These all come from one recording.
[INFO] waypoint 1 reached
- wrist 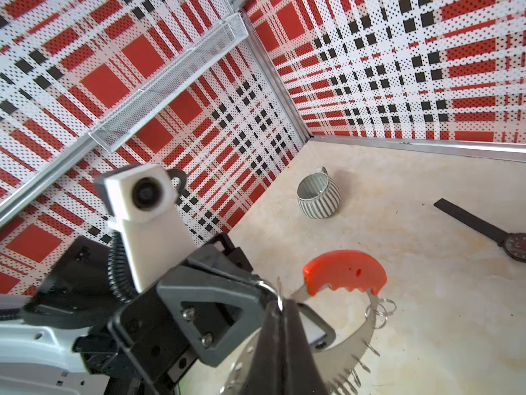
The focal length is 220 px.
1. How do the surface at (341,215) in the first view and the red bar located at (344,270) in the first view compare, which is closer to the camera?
The red bar located at (344,270) in the first view
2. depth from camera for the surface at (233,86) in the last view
71.0 cm
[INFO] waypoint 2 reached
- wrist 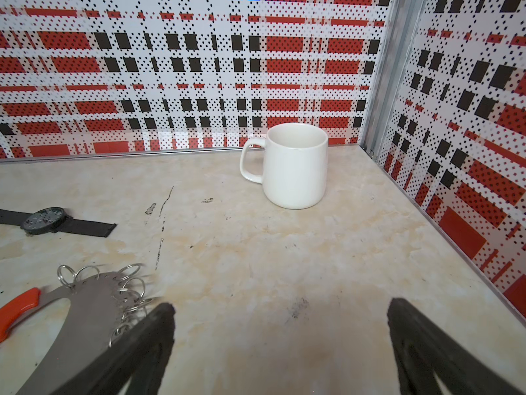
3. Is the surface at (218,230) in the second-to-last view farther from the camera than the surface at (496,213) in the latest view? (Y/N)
Y
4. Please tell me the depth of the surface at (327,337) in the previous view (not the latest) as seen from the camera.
8.6 cm
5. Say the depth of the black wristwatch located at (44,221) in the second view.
29.7 cm
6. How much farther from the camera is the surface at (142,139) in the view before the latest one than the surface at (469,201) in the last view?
34.2 cm
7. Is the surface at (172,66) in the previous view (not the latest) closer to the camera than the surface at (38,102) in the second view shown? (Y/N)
N
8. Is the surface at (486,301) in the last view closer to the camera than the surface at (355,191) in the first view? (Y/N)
Y
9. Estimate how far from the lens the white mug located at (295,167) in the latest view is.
26.6 cm
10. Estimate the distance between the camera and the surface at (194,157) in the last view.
42.4 cm
